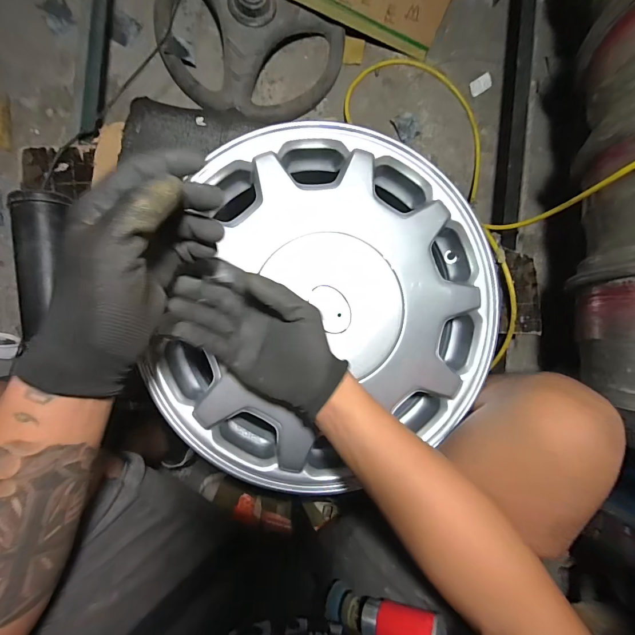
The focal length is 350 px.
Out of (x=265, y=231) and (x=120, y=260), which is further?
(x=265, y=231)

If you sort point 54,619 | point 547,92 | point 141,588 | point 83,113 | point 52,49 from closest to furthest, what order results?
point 54,619 < point 141,588 < point 83,113 < point 52,49 < point 547,92

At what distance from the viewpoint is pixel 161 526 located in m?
0.364

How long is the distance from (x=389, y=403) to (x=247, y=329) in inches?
7.56

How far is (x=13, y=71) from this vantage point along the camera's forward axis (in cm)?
70.9

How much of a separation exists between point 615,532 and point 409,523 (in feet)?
1.325

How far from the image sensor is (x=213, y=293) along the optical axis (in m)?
0.334

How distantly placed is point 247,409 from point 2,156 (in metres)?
0.782

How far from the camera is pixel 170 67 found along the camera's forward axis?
2.471 feet

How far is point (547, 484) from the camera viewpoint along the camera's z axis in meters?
0.303

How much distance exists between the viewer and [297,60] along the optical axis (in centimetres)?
82.8

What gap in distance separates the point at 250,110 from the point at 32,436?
77.6 centimetres

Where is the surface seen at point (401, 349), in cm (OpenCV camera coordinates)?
(10.0, 3.8, 42.2)

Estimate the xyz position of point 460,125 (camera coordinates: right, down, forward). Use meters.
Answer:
(0.356, -0.476, 0.879)

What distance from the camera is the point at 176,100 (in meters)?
0.790

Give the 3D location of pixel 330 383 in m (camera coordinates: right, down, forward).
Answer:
(0.012, 0.061, 0.329)

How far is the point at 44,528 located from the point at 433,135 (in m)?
0.986

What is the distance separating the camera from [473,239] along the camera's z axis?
44.2 centimetres

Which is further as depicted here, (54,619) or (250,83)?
(250,83)

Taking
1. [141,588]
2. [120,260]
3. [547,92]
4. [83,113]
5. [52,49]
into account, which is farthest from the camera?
[547,92]

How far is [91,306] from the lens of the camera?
196mm

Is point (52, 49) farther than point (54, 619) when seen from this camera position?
Yes
